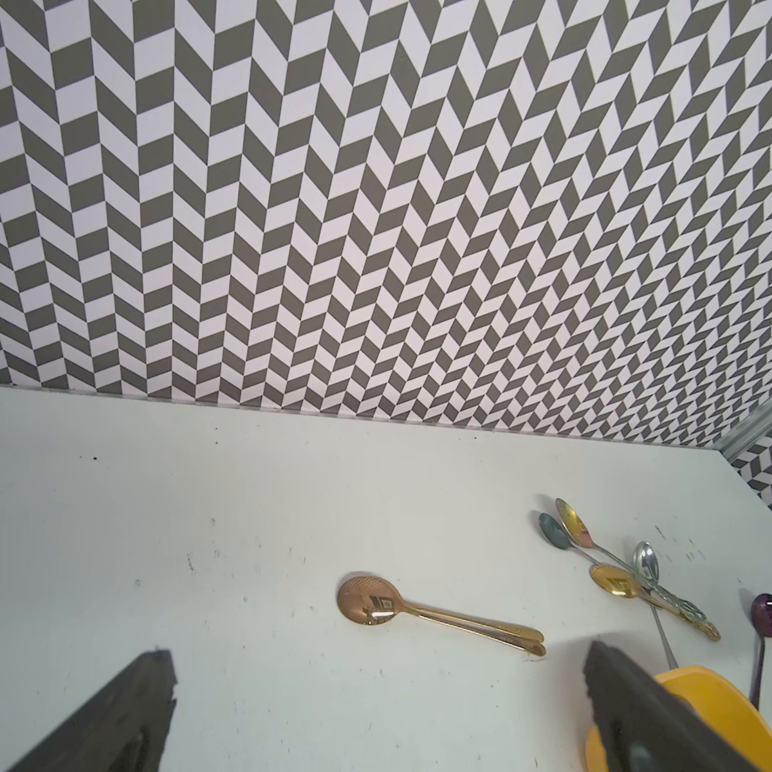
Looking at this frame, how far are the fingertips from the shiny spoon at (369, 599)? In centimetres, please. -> 32.3 centimetres.
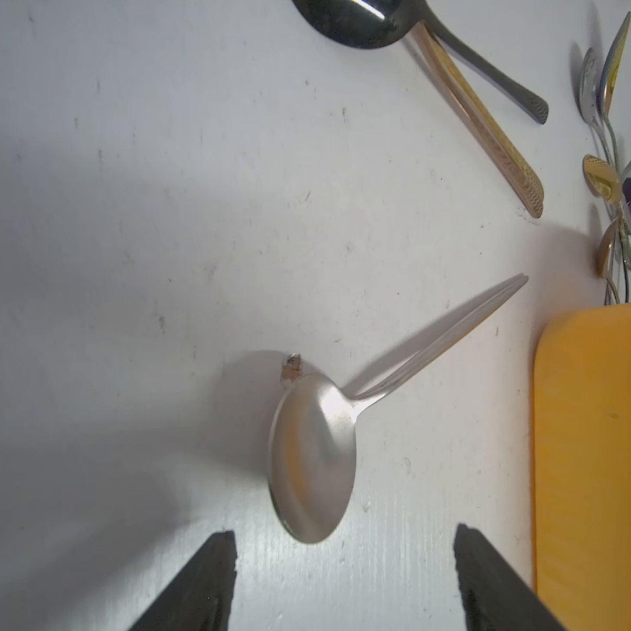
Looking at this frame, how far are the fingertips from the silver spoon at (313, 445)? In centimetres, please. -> 3.3 centimetres.
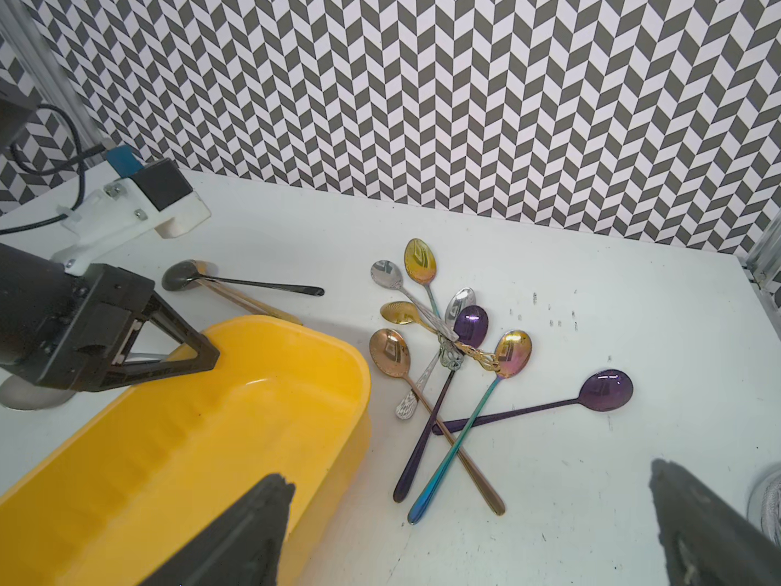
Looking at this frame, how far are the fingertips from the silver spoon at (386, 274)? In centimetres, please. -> 40.8 centimetres.
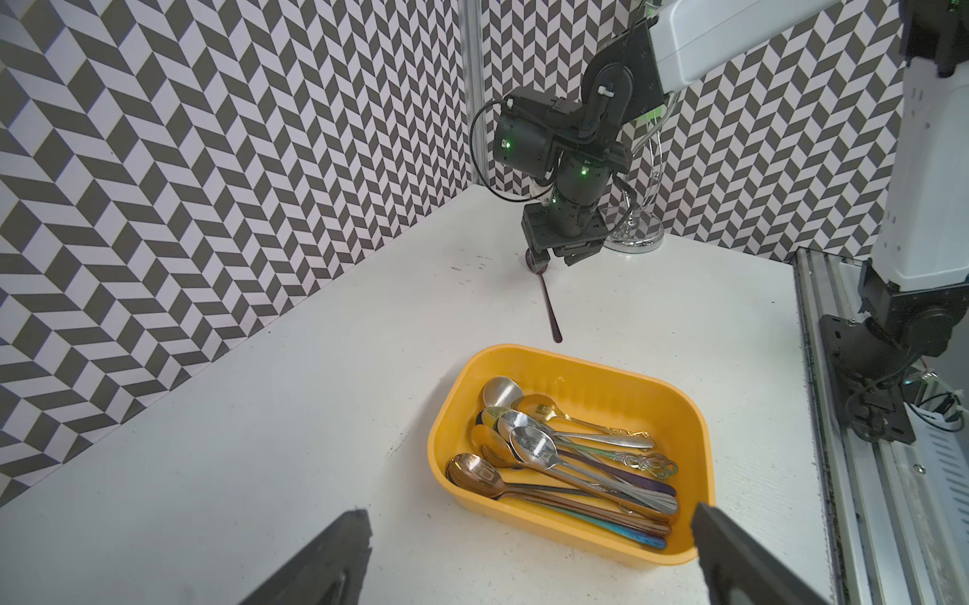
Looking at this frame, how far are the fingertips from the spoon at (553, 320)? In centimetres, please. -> 40.5 centimetres.
